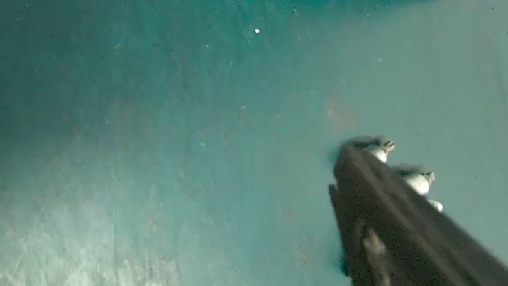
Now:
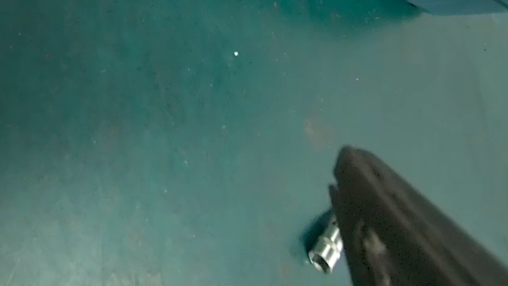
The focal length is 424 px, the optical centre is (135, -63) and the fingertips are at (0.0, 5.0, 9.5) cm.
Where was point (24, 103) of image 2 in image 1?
[32, 80]
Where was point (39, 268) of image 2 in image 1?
[47, 255]
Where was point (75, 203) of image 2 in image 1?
[86, 186]
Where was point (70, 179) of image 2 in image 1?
[81, 161]
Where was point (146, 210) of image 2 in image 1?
[161, 195]
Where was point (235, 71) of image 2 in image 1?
[256, 50]
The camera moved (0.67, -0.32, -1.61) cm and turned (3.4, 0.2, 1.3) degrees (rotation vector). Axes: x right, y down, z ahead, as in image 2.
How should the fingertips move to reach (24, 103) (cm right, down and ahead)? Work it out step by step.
In image 1: (32, 80)
Lens distortion: small
Without the rotation = (32, 80) rotated by (-3.4, -0.2, -1.3) degrees = (32, 111)
Shift in x = 32 - 24 = 8 px, too small to triangulate
Depth ≈ 15.5 cm
Right of the camera ≈ -4.0 cm
Down from the camera ≈ 5.7 cm
From the fingertips = (right, down, depth) - fingertips = (-4.0, 5.7, 15.5) - (0.0, 5.0, 9.5) = (-4.0, 0.7, 6.0) cm
Between the fingers? no
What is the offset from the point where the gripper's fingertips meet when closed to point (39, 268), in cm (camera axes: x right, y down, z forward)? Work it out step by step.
In image 1: (47, 255)
Lens distortion: small
Without the rotation = (47, 255) rotated by (-3.4, -0.2, -1.3) degrees = (49, 299)
Shift in y = 299 - 268 = 31 px
Pixels from centre = 299 - (-63) = 362 px
Depth = (focal length * move down - pixels from centre * move ahead) / shift = (424 * (-0.32) - 362 * (-1.61)) / 31 = (-135.68 - (-582.82)) / 31 = 447.14 / 31 = 14.4 cm
Right of the camera ≈ -3.3 cm
Down from the camera ≈ 10.6 cm
From the fingertips = (right, down, depth) - fingertips = (-3.3, 10.6, 14.4) - (0.0, 5.0, 9.5) = (-3.3, 5.6, 4.9) cm
Between the fingers? no
